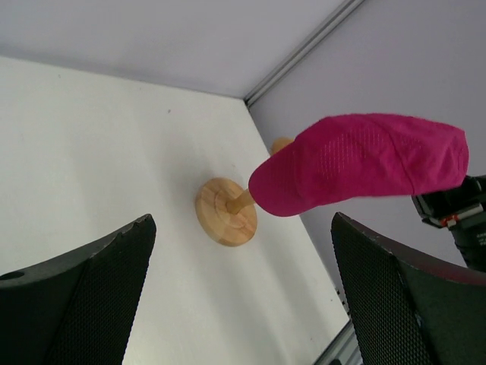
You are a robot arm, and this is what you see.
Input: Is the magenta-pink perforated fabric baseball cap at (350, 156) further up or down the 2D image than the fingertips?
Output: up
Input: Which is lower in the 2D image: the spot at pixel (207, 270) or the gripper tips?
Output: the spot at pixel (207, 270)
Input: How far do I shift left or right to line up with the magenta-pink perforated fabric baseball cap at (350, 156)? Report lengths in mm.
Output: 112 right
